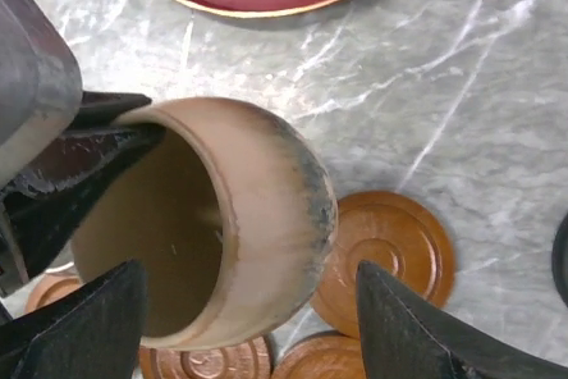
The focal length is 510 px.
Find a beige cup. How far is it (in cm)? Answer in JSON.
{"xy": [225, 213], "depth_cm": 15.8}
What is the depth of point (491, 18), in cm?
33.9
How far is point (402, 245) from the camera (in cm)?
35.8
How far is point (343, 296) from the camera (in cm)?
37.1
